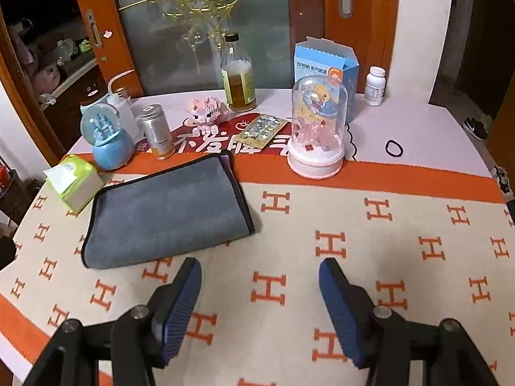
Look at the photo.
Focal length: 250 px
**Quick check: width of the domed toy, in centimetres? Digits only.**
8.9

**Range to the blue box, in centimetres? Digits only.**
43.4

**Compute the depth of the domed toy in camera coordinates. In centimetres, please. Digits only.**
38.5

